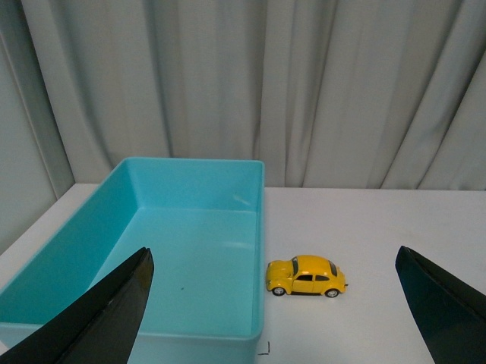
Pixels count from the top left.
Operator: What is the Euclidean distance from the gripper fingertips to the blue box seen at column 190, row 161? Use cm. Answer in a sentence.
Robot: The blue box seen at column 190, row 161 lies roughly 42.6 cm from the fingertips.
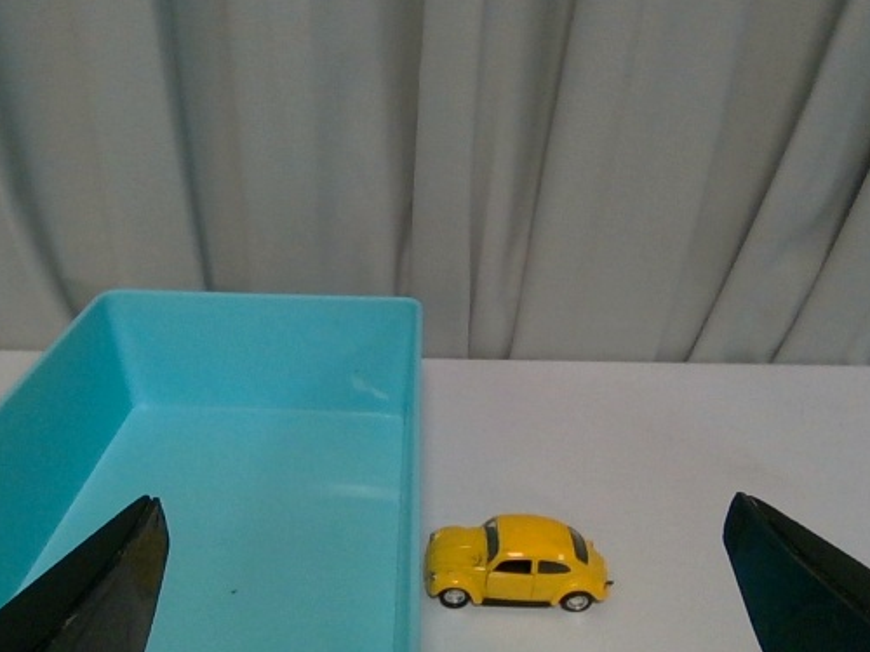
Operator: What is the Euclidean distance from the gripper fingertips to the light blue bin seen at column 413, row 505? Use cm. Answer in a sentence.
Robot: The light blue bin seen at column 413, row 505 lies roughly 23.5 cm from the fingertips.
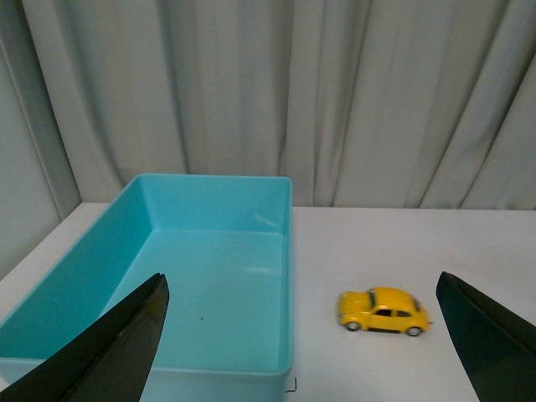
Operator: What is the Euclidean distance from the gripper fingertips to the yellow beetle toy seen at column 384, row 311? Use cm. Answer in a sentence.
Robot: The yellow beetle toy seen at column 384, row 311 lies roughly 31.8 cm from the fingertips.
